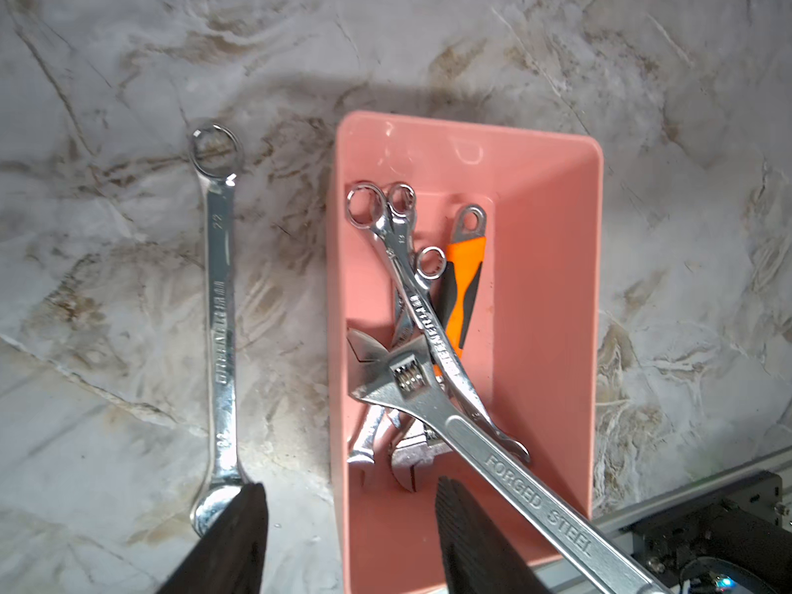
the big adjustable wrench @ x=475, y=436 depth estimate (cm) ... 21.5
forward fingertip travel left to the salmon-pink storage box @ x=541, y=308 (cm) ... 14.1
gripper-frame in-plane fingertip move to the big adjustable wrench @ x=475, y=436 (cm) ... 7.9 to the right and 7.8 down
